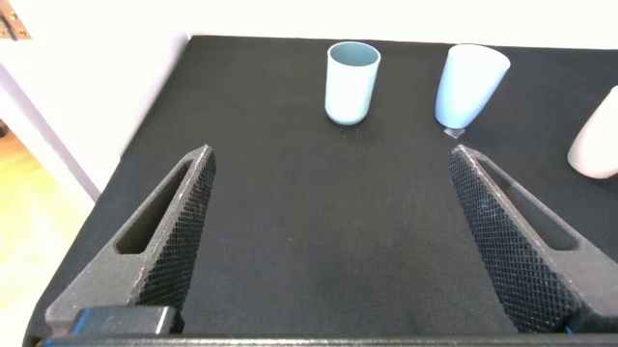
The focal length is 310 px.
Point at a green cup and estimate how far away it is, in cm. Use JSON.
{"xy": [351, 82], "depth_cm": 41.2}
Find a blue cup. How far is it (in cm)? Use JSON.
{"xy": [471, 86], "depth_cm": 40.9}
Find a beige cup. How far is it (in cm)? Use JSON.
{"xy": [597, 145], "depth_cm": 38.4}
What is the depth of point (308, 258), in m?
0.324
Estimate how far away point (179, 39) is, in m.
0.642
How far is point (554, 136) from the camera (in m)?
0.465
